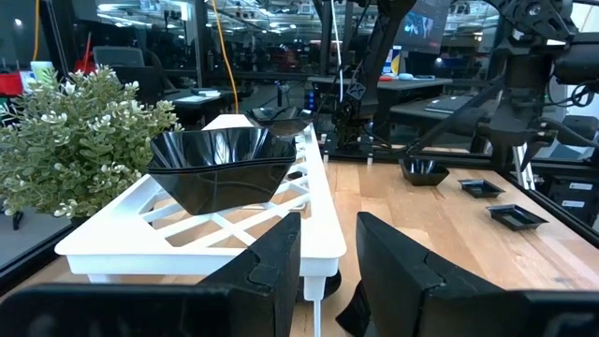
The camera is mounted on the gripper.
[INFO] the plant sideways correction: 0.214 m to the left
[INFO] forward reach from fingertips to the plant: 0.162 m
